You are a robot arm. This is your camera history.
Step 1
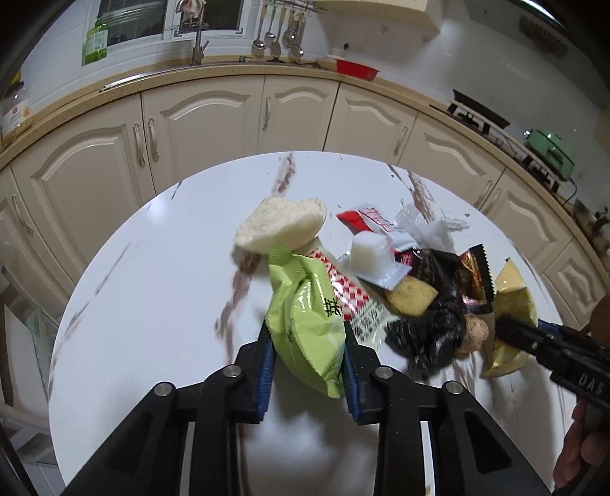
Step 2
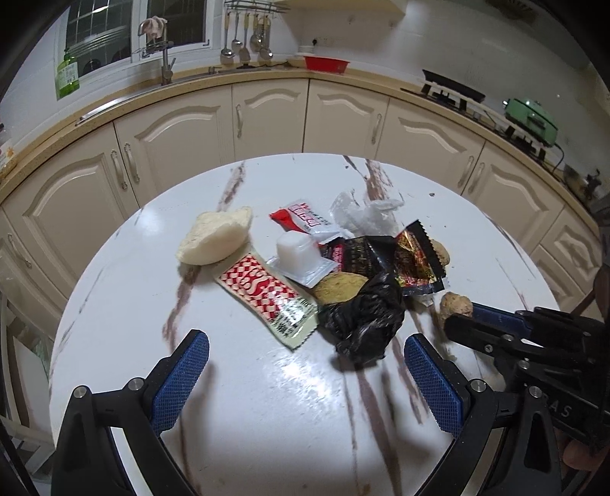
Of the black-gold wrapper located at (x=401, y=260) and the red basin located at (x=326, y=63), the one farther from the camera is the red basin.
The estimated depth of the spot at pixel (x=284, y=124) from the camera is 99 cm.
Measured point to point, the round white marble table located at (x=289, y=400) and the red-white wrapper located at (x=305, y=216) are 16 cm apart.
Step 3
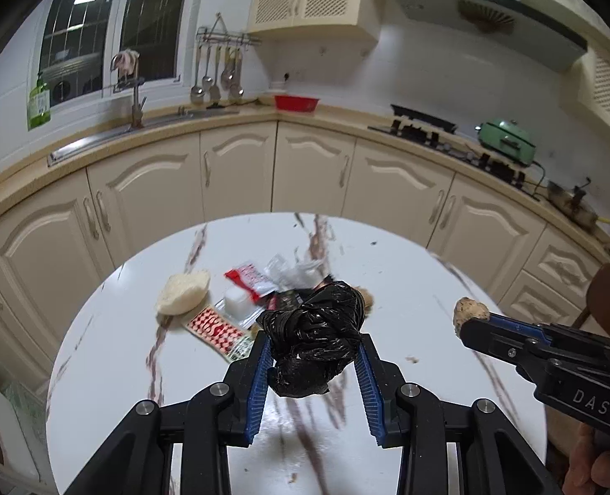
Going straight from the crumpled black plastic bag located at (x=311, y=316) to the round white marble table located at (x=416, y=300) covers 25 cm.
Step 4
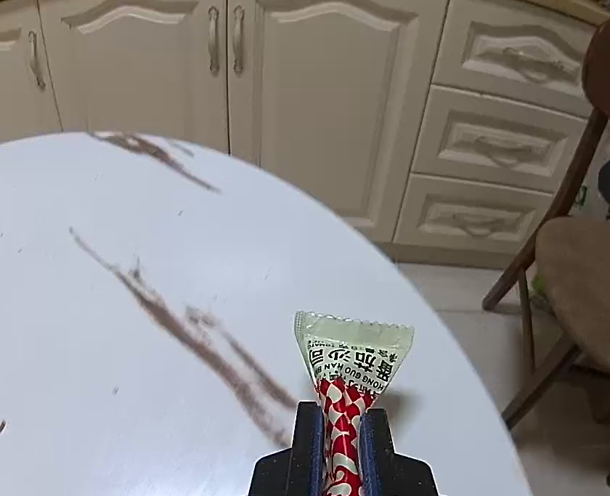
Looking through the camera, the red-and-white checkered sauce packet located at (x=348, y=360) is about 15 cm away.
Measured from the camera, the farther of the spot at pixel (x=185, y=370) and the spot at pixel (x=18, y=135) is the spot at pixel (x=18, y=135).
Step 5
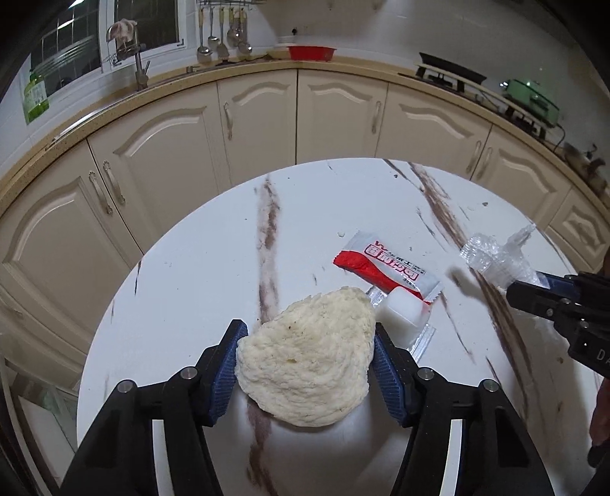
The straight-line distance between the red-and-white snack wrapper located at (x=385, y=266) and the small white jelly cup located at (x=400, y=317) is 5 cm.
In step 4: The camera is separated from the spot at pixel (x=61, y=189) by 29 cm.
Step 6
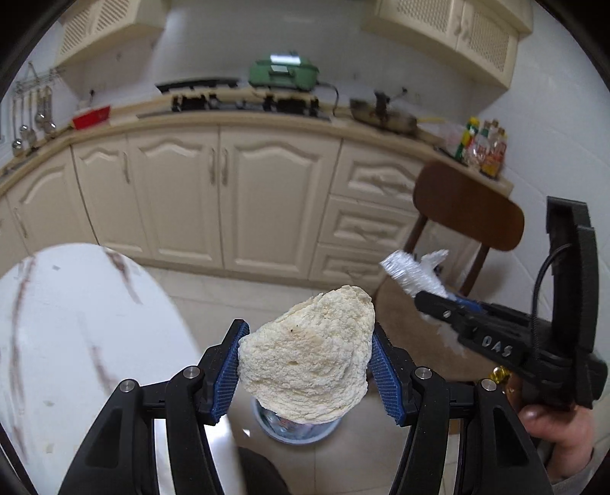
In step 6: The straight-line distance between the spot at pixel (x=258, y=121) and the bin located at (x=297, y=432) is 106 cm.
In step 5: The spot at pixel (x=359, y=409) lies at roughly 11 cm from the camera.
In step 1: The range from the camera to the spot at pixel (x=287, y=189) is 24 cm.
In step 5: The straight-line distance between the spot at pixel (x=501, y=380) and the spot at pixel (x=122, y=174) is 80 cm.
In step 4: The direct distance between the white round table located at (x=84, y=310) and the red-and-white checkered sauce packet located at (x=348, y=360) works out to 15 cm.
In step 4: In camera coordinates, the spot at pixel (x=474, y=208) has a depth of 111 cm.
